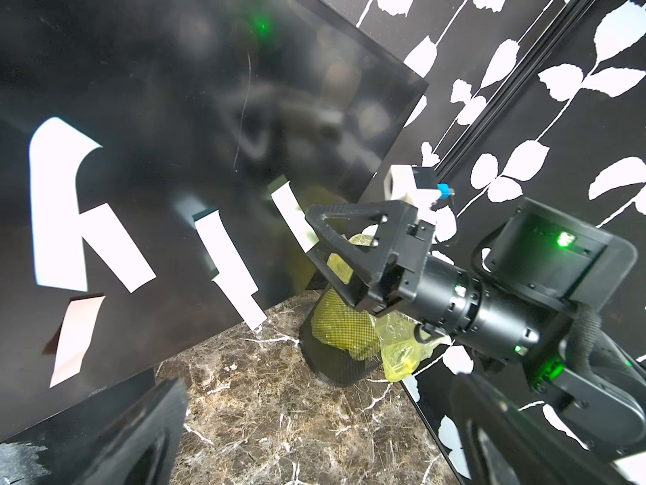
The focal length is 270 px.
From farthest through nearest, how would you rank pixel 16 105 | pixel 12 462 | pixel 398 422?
pixel 398 422 → pixel 12 462 → pixel 16 105

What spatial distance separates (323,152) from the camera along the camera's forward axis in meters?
0.258

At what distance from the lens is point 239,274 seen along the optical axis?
0.215m

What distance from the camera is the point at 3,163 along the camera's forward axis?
4.24 inches

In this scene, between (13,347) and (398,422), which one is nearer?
(13,347)

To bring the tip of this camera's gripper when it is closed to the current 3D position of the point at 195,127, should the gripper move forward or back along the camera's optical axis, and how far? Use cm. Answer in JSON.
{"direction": "forward", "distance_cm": 5.8}

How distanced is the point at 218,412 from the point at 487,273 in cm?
46.9

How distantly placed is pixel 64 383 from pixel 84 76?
234mm

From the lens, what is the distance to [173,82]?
5.21 inches

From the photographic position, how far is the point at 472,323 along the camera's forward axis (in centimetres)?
21.6

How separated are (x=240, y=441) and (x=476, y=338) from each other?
0.424 metres

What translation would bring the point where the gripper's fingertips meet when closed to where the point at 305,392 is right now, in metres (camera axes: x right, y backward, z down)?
(-0.036, -0.487, 0.250)

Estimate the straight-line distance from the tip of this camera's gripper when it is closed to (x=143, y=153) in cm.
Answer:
14.2

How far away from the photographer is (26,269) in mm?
141

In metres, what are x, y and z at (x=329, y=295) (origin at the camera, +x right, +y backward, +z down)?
(0.012, -0.616, 0.112)

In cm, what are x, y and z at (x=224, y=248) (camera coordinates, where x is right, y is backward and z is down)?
(-8.0, -21.6, 0.5)

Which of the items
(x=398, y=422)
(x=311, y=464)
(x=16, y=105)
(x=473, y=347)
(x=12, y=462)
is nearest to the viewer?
(x=16, y=105)

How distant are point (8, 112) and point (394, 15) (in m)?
0.520

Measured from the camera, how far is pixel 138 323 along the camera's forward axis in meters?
0.233

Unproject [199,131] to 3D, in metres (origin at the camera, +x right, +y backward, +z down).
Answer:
(-0.074, -0.158, -0.062)

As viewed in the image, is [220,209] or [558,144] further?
[558,144]

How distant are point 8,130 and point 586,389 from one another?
0.332 meters

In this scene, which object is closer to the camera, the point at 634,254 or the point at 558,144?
the point at 634,254

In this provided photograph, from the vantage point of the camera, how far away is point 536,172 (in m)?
0.639

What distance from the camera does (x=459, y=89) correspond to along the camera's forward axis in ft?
2.060

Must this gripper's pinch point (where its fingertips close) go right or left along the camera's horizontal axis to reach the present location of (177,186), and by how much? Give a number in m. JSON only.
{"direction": "left", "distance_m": 0.092}

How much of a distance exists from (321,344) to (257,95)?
0.589 m
